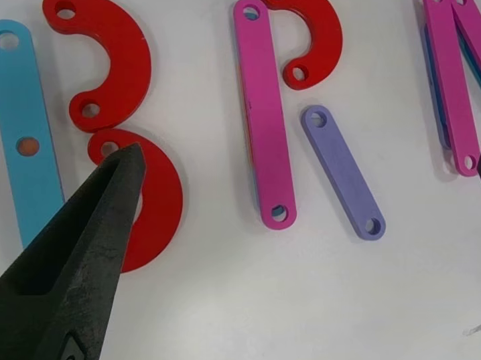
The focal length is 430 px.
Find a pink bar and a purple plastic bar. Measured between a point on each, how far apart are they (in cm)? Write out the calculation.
Pink bar: pixel (450, 79), depth ≈ 28.2 cm
Purple plastic bar: pixel (256, 59), depth ≈ 24.0 cm
Offset in the image plane ≈ 12.4 cm
Depth offset = 28.2 - 24.0 = 4.2 cm
Straight-line distance = √(offset in the image plane² + depth offset²) = √(12.4² + 4.2²) = 13.1 cm
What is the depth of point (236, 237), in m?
0.236
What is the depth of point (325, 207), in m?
0.255
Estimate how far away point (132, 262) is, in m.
0.212
